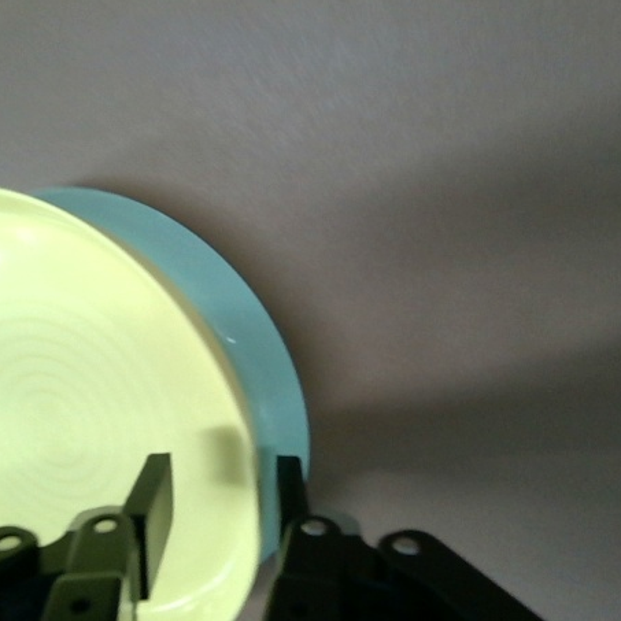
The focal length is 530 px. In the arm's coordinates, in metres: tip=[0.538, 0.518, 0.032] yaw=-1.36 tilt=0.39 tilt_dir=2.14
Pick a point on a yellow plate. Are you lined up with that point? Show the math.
Yellow plate: at (13, 362)
Where the gripper would land: (243, 464)
Gap right in the picture ≈ -0.096 m
Gap up in the picture ≈ 0.024 m
Picture right, in the arm's axes = (cos(yaw), sin(yaw)) = (cos(-1.36), sin(-1.36)) = (0.209, -0.978)
Picture up, in the arm's axes = (-sin(yaw), cos(yaw)) = (0.978, 0.209)
Move = gap right × picture right + gap up × picture up = -0.096 × (0.209, -0.978) + 0.024 × (0.978, 0.209) = (0.003, 0.099) m
Goal = tip + move = (0.538, 0.518) + (0.003, 0.099) = (0.541, 0.617) m
Length of the move = √(0.003² + 0.099²) = 0.099 m
Lined up (within 0.02 m)? 0.099 ≥ 0.02, so no
